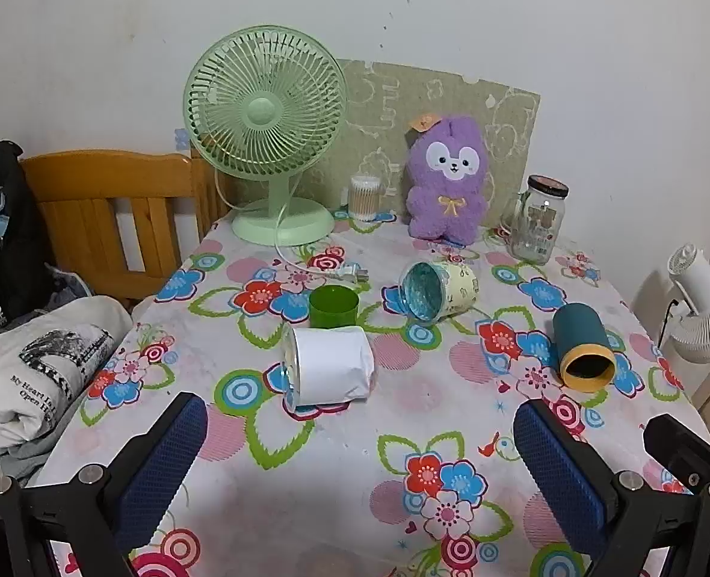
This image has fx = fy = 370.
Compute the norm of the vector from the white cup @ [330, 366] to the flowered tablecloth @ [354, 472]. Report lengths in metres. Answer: 0.088m
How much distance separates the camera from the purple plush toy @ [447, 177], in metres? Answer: 0.571m
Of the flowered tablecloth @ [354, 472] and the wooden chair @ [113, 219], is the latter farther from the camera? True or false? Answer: True
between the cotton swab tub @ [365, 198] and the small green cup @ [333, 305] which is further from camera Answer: The cotton swab tub
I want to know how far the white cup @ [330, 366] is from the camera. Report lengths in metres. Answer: 0.283m
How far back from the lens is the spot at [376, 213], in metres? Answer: 0.671m
